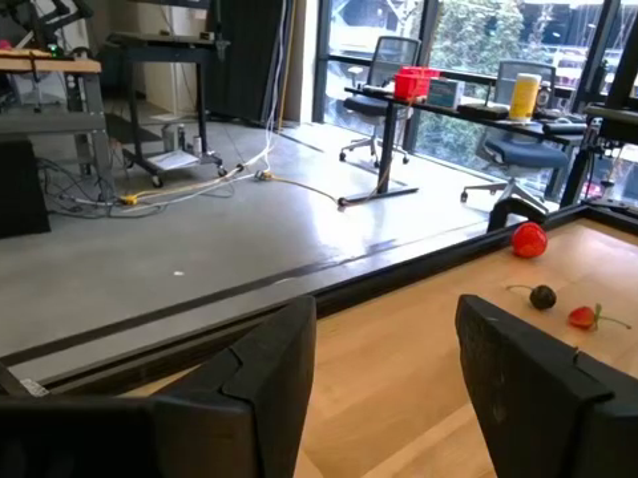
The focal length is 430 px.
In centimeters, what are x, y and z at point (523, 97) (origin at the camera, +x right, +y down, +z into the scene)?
(87.3, -60.5, 179.2)

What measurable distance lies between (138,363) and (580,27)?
323.4cm

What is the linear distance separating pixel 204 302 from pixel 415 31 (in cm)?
288.3

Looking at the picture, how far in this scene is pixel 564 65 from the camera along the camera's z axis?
2.71m

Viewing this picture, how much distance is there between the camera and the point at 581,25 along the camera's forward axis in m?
2.60

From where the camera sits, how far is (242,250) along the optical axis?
6.691 ft

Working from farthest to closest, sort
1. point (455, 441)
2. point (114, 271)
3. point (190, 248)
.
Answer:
point (190, 248)
point (114, 271)
point (455, 441)

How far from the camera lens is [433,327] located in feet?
1.30

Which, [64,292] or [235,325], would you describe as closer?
[235,325]

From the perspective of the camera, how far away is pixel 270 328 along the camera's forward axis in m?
0.08

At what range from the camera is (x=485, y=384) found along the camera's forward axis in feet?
0.28

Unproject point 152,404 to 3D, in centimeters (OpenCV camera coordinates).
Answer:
(-1.4, 1.4, 3.8)

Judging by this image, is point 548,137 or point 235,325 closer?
point 235,325

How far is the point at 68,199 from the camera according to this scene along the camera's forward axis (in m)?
2.39

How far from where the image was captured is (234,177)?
2.92 metres

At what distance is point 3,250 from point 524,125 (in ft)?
7.40

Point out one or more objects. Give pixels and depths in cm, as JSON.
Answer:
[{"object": "strawberry", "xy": [589, 316], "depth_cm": 41.4}]

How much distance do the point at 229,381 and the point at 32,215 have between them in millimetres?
2413
